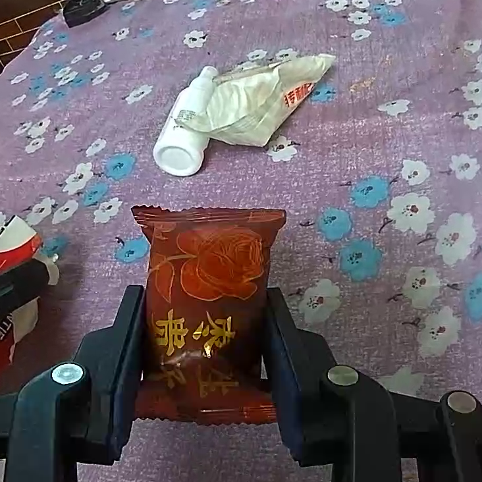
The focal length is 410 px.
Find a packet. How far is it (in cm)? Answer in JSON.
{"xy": [253, 101], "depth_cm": 21.5}
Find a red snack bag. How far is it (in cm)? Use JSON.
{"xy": [209, 256], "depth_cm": 11.1}
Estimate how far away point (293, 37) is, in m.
0.336
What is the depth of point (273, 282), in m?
0.181
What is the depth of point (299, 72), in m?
0.258
